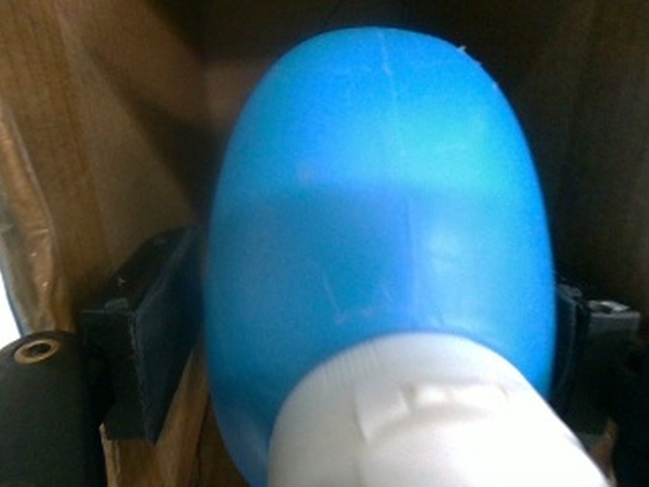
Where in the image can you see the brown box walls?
[104,153]

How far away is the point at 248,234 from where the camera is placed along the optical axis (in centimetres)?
7.1

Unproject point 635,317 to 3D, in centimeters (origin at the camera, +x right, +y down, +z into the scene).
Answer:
(5.1, 1.2, 7.6)

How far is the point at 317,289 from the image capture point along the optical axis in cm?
6.7

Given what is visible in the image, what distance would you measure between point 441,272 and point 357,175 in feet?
0.06

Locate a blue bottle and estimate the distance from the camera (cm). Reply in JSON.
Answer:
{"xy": [376, 214], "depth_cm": 6.8}

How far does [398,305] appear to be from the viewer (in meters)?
0.07

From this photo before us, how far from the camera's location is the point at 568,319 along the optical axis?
8.0 cm

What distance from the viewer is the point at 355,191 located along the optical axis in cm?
6.8

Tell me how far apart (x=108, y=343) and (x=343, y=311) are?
38mm

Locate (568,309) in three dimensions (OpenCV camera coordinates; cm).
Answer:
(4.3, 1.2, 8.0)

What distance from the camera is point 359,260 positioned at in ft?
0.22

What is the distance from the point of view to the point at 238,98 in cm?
21.4

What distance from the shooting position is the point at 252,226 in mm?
71

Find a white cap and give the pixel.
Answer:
(430, 416)

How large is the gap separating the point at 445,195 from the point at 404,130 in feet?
0.04
